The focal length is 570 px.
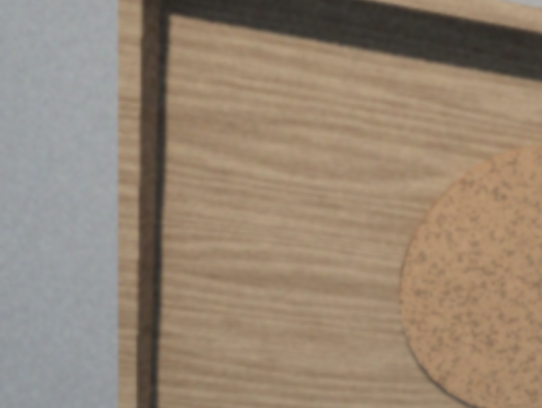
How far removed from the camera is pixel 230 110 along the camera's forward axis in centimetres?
15.7

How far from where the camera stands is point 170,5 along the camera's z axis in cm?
15.2

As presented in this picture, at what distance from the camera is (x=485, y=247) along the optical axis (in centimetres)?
15.2

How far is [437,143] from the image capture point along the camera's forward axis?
5.92 inches

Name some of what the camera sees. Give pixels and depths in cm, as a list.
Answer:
- tray (329,197): 15.9 cm

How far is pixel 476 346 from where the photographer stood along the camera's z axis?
0.524 ft

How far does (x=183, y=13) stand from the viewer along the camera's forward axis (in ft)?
0.50

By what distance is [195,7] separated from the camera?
15.1 centimetres

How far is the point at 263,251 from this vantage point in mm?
166
